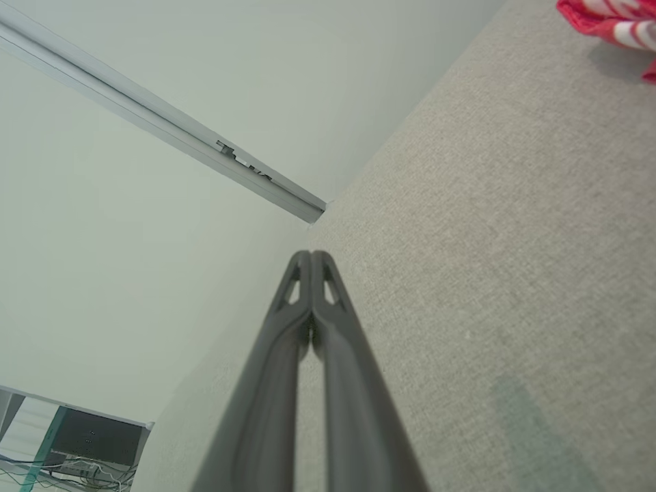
Question: Would point (224, 343) be more than 28 inches from the camera in this shot?
Answer: no

Question: Would point (147, 404) be more than 20 inches from the camera in this shot?
Answer: yes

Question: Would the desk at pixel (464, 237) be more than 6 inches from the camera in this shot?
Answer: yes

Question: Would point (482, 161) be more than 7 inches from the camera in this shot?
Answer: yes

